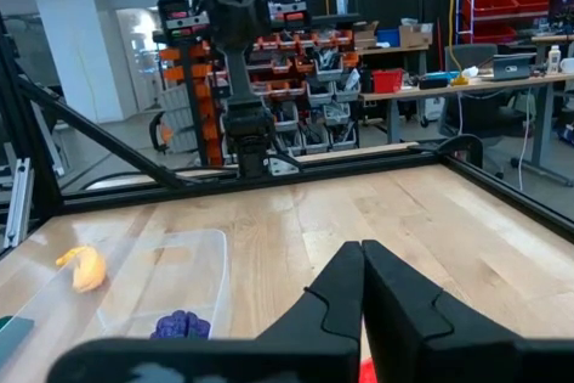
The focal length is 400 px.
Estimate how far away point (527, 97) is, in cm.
295.8
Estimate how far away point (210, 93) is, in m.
2.521
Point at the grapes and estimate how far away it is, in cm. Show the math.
Position in the image: (182, 326)
Endpoints: (155, 324), (210, 323)
Span in pixels = sqrt((210 - 155)**2 + (324 - 323)**2) = 55 px
Real span ~ 4.2 cm
Depth = focal length * real span / span in pixels = 400 * 4.2 / 55 = 30.5 cm
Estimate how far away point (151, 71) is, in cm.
499.6
